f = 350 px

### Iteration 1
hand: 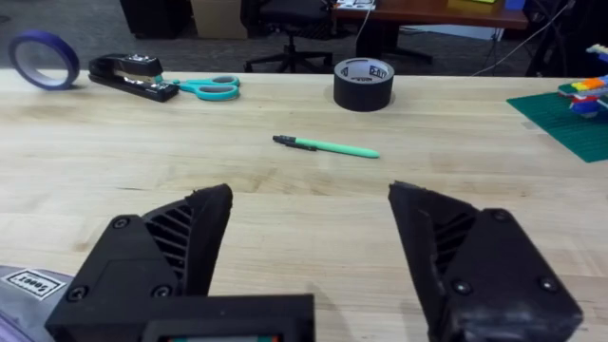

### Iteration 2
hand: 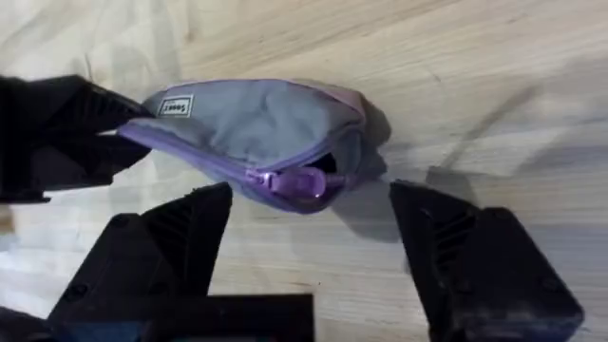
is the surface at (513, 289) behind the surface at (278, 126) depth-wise No.
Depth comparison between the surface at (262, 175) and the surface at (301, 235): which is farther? surface at (301, 235)
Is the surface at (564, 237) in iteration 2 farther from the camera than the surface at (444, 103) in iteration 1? No.
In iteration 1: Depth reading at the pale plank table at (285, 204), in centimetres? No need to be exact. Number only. 39
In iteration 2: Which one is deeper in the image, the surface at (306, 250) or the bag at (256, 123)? surface at (306, 250)
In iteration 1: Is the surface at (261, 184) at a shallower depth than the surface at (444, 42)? Yes.
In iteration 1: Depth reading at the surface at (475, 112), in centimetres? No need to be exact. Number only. 54
